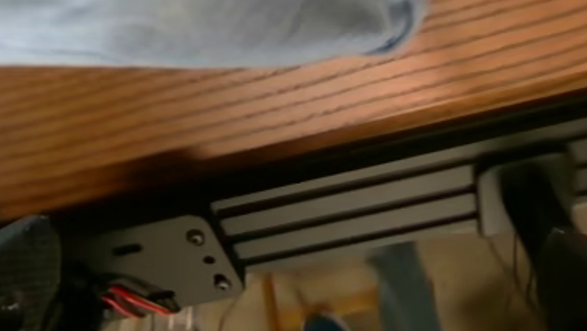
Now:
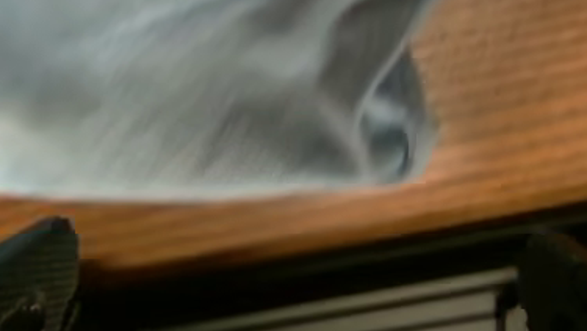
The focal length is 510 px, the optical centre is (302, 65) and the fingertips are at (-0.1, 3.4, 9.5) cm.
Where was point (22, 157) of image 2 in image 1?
[181, 31]
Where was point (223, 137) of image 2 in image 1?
[302, 14]
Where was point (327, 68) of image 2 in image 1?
out of view
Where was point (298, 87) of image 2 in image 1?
out of view
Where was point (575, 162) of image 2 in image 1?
[519, 68]
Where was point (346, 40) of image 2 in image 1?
out of view
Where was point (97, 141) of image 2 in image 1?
[228, 19]
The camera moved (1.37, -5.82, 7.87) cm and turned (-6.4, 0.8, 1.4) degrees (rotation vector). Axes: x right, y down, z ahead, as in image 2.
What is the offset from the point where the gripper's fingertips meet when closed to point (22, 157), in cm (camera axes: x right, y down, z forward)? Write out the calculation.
Same point in image 1: (181, 31)
Lens distortion: small
Without the rotation = (181, 31) rotated by (6.4, -0.8, -1.4) degrees = (170, -24)
Disparity in y = -24 - 157 = -181 px
Pixels from centre = -24 - 65 = -89 px
Depth = (focal length × move down - pixels from centre × move ahead) / disparity = (510 × (-5.82) - (-89) × 7.87) / (-181) = (-2968.2 - (-700.43)) / (-181) = -2267.77 / (-181) = 12.5 cm
Right of the camera = (x - centre x) × depth / focal length = (22 - 302) × 12.5 / 510 = -6.9 cm
Down from the camera = (y - centre y) × depth / focal length = (157 - 65) × 12.5 / 510 = 2.3 cm
From the fingertips = (right, down, depth) - fingertips = (-6.9, 2.3, 12.5) - (-0.1, 3.4, 9.5) = (-6.8, -1.1, 3.0) cm
Between the fingers? no
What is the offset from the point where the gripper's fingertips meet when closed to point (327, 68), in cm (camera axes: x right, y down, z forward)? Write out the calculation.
Same point in image 1: out of view, so can't triangulate
Depth ≈ 11.8 cm
Right of the camera = (x - centre x) × depth / focal length = (327 - 302) × 11.8 / 510 = 0.6 cm
Down from the camera = (y - centre y) × depth / focal length = (68 - 65) × 11.8 / 510 = 0.1 cm
From the fingertips = (right, down, depth) - fingertips = (0.6, 0.1, 11.8) - (-0.1, 3.4, 9.5) = (0.7, -3.3, 2.3) cm
Between the fingers? no
